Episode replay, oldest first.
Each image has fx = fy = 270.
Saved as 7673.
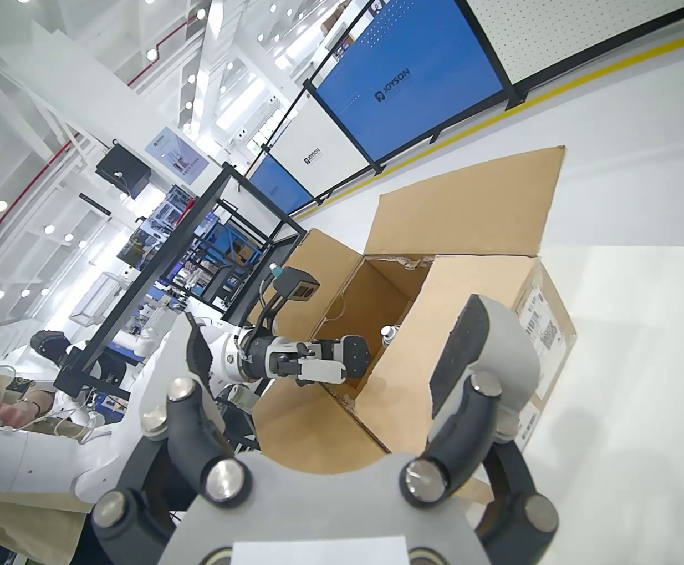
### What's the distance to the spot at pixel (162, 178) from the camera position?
306 cm

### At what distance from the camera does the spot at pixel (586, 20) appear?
128 cm

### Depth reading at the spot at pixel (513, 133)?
169 cm

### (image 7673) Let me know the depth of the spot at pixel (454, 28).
164 cm

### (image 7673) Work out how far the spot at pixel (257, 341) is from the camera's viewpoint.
34 cm

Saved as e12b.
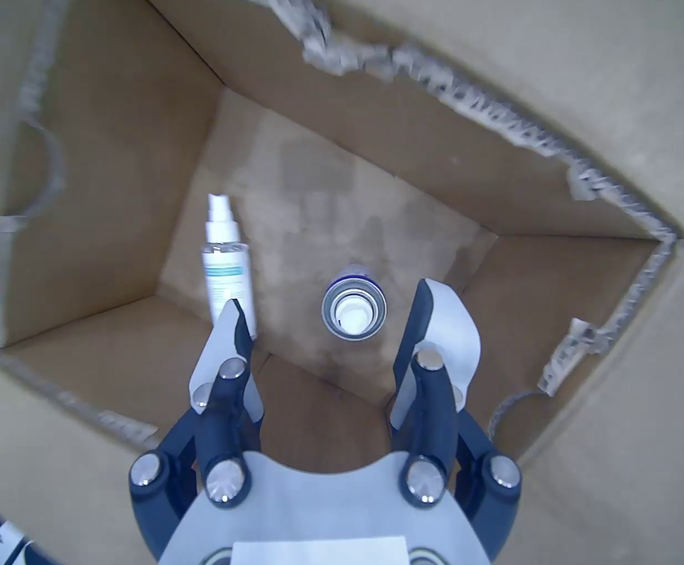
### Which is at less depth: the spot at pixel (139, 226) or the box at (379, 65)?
the box at (379, 65)

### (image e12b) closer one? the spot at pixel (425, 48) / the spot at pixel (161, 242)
the spot at pixel (425, 48)

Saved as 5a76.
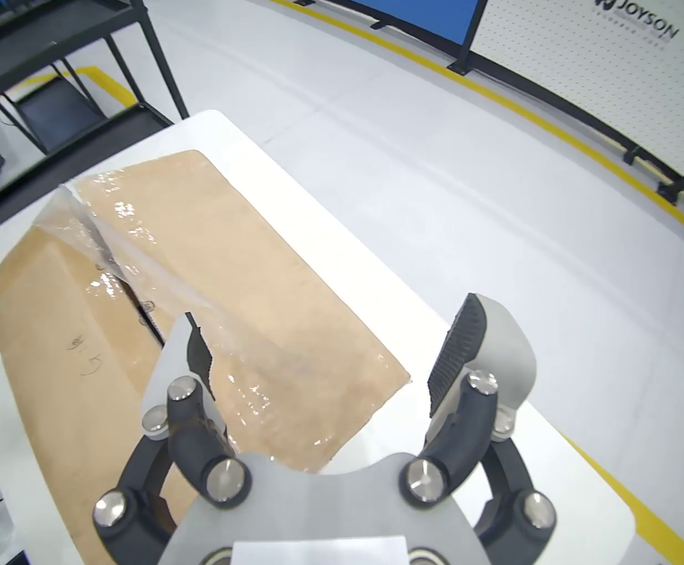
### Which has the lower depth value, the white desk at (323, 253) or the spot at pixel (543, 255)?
the white desk at (323, 253)

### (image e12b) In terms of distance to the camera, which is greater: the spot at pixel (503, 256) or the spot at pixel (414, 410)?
the spot at pixel (503, 256)

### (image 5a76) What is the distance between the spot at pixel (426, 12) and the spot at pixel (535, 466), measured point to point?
245 cm

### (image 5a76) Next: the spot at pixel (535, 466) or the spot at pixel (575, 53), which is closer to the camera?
the spot at pixel (535, 466)

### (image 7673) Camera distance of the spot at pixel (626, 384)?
27 cm

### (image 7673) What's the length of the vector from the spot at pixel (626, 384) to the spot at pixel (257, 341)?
42 cm

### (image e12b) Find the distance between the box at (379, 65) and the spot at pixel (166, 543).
17 cm

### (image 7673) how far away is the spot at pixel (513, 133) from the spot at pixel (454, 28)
79 cm

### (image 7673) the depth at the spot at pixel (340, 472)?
26 cm

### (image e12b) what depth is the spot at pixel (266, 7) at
10 cm

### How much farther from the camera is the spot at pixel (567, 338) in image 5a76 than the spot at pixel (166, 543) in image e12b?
92 cm

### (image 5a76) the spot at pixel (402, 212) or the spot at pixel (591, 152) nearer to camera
the spot at pixel (402, 212)

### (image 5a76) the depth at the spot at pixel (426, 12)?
166 cm

